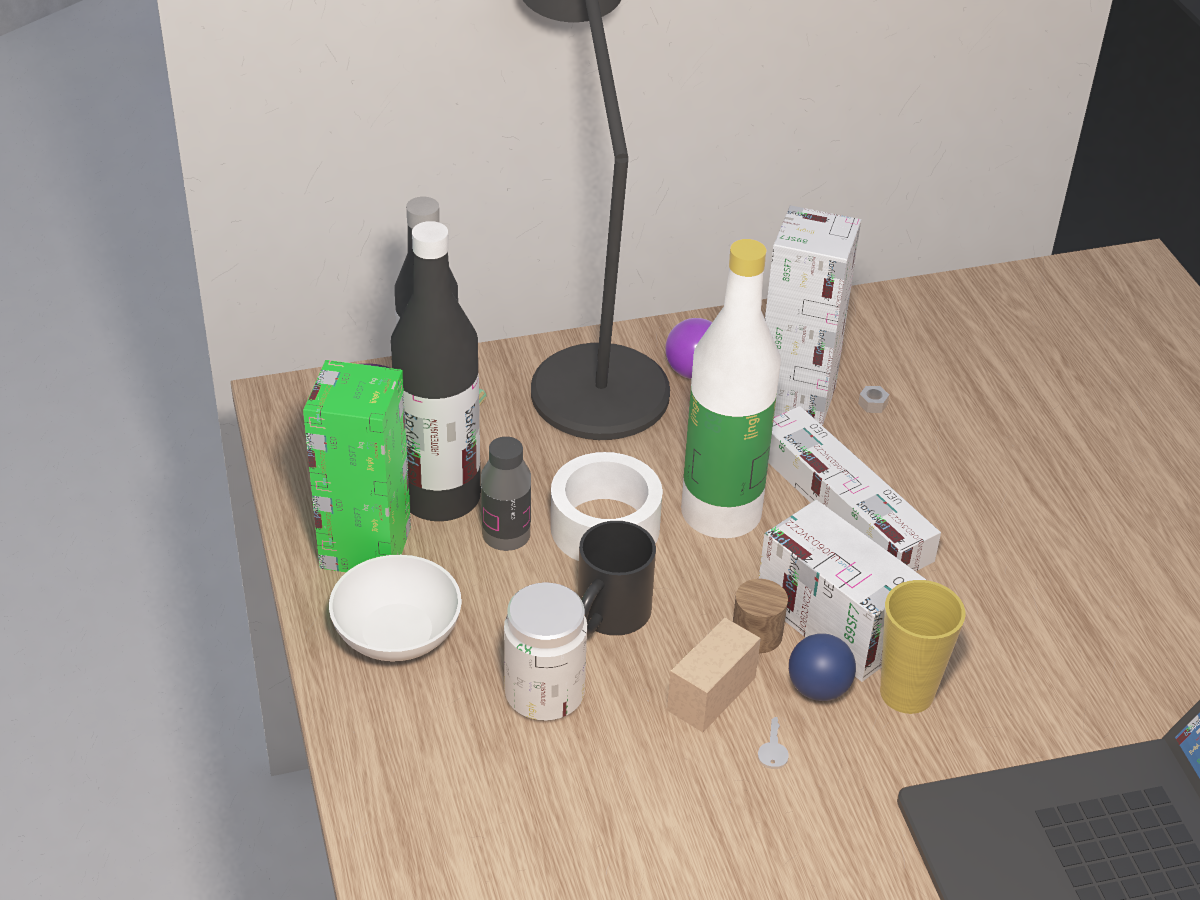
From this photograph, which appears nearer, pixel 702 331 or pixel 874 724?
pixel 874 724

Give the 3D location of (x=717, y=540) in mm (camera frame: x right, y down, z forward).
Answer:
(108, 83, 1703)

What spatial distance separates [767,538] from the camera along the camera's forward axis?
1594 millimetres

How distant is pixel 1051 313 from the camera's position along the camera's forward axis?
6.464ft

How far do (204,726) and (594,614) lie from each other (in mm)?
1248

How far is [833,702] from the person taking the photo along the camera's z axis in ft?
5.13

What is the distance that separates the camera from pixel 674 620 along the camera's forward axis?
5.342 ft

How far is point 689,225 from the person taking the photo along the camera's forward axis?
7.097 feet

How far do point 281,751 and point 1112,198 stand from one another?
1510 millimetres

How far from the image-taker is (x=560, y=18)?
5.867 ft

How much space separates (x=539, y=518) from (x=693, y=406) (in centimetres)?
19.3

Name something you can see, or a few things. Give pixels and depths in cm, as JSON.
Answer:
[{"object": "key", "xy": [773, 750], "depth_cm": 152.1}]

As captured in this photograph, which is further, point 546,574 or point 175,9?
point 175,9

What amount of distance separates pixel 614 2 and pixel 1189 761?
0.89 metres

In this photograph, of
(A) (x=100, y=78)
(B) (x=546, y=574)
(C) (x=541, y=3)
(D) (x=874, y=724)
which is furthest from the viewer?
(A) (x=100, y=78)

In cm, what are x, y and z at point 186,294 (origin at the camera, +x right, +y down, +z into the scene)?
(-76.7, -28.9, 342.7)

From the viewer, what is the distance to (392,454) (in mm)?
1582

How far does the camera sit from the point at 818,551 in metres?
1.58
